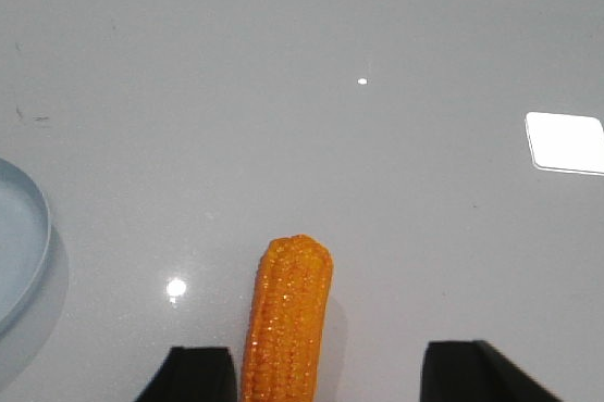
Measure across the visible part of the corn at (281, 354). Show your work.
Physical size ≈ 4.0 cm
Edge pixels: (245, 349), (318, 360)
Size in the image = √((318 − 245)² + (360 − 349)²) = 74 px
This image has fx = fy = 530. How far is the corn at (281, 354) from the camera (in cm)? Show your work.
Depth = focal length × physical size / size in the image = 530 × 4.0 / 74 = 28.6 cm
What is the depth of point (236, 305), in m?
0.34
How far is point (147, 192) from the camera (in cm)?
38.9
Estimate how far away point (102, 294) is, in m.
0.34
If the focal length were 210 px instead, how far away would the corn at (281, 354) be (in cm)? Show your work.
Depth = focal length × physical size / size in the image = 210 × 4.0 / 74 = 11.4 cm
